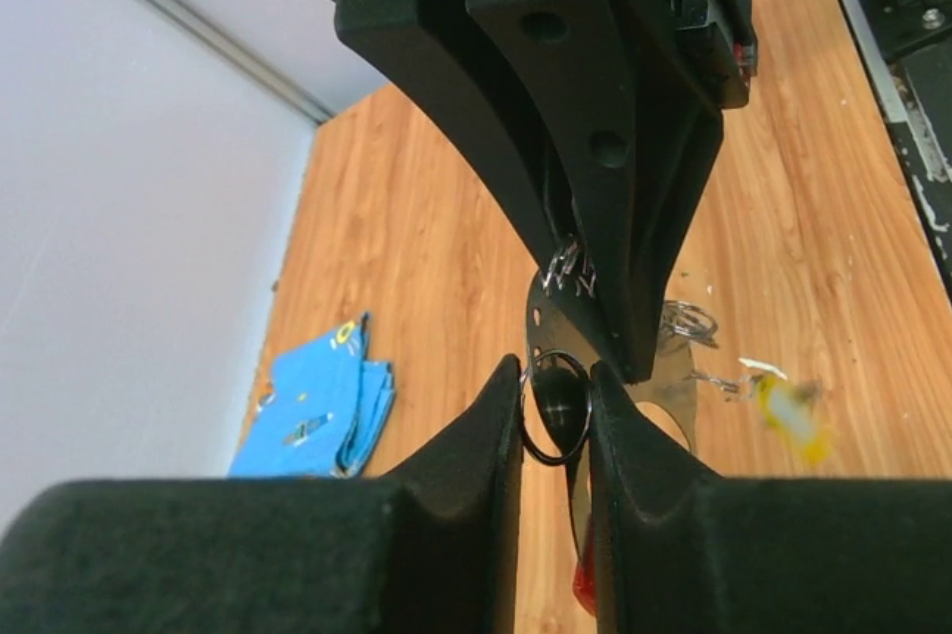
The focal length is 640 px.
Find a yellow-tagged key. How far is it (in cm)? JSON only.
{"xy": [783, 399], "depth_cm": 38.6}
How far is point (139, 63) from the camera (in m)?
0.781
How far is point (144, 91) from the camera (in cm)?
77.8
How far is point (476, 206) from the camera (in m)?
0.647
